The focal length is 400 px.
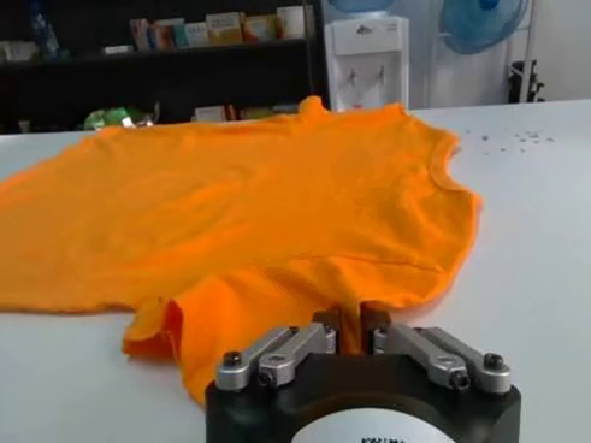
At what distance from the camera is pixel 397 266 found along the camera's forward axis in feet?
0.84

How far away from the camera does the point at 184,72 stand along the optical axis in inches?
76.65

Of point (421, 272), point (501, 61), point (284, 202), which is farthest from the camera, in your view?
point (501, 61)

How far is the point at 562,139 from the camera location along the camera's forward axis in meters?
0.42

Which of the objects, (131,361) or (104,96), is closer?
(131,361)

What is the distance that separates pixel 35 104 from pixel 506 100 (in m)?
2.38

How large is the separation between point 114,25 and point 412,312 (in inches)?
84.51

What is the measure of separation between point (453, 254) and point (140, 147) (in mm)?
478

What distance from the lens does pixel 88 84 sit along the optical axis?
2.08 metres

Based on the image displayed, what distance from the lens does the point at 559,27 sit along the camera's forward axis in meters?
1.56

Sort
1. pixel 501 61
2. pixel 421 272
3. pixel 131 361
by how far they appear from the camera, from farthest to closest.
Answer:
pixel 501 61, pixel 421 272, pixel 131 361

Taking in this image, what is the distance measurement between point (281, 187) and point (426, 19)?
1609mm

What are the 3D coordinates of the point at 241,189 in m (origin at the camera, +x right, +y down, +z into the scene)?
(-0.054, -0.032, 0.406)

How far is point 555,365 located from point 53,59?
2.15m

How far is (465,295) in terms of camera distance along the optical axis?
0.23m

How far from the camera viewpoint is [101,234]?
35.9 centimetres

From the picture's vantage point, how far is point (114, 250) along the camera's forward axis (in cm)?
32.8

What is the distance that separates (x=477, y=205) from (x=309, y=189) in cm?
15.6

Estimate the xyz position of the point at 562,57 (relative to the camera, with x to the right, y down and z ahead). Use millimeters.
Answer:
(1167, -719, 1614)

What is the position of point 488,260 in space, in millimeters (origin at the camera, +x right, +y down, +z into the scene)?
(129, 26, 253)

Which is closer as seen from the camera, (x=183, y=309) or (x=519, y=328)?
(x=519, y=328)

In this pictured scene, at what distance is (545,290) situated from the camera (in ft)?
0.72
